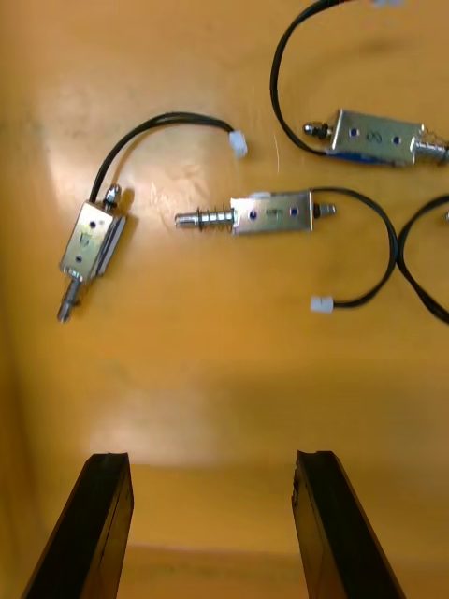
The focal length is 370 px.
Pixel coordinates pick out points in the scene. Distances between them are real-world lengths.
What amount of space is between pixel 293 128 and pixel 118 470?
0.131 meters

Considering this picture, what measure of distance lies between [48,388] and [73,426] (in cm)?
2.3

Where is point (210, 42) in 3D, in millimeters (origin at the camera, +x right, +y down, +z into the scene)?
(-2, -94, 138)

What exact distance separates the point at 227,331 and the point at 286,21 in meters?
0.123

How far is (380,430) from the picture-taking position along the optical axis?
16.5 centimetres

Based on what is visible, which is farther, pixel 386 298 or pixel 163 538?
pixel 163 538

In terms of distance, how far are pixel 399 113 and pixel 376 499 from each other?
0.558 feet

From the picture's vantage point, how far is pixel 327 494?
84mm

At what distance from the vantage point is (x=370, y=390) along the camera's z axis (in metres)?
0.162

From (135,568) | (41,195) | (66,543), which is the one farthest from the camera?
(135,568)

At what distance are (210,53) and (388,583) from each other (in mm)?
164

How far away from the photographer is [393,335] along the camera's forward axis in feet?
0.509

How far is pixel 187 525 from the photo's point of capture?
188 mm

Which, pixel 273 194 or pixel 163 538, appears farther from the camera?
pixel 163 538

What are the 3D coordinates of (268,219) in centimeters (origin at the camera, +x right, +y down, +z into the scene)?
(2.0, -2.6, 13.6)

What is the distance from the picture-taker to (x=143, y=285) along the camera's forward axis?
162 millimetres

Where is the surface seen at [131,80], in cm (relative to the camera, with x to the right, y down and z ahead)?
(-3.3, -8.3, 14.4)

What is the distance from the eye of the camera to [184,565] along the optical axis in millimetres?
184

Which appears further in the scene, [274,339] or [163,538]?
[163,538]

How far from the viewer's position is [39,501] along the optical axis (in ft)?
0.633

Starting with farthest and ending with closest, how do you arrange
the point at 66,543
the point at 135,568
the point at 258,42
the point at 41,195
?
the point at 135,568, the point at 41,195, the point at 258,42, the point at 66,543

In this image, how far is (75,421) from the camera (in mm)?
181

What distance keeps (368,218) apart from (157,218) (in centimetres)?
8.6
